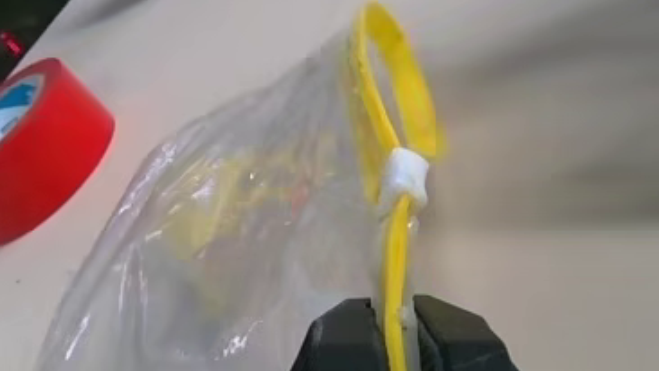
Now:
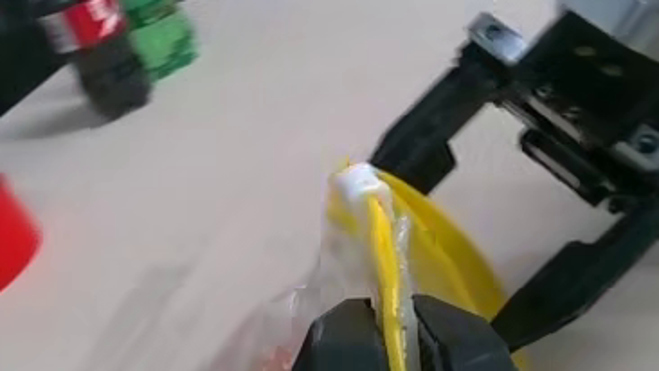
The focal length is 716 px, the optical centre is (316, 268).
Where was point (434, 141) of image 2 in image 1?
moved
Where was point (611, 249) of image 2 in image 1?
moved
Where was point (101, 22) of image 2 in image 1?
out of view
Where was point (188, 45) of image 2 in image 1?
out of view
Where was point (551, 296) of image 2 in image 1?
moved
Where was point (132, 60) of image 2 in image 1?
out of view
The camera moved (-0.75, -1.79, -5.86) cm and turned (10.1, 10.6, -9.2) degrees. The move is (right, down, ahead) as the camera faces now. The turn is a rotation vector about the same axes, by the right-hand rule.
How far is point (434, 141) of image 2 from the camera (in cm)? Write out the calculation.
Match in image 1: it moved, so can't triangulate
Depth by eye ≈ 21.7 cm
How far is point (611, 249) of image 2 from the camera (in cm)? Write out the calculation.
Match in image 1: it moved, so can't triangulate
Depth by eye ≈ 18.6 cm
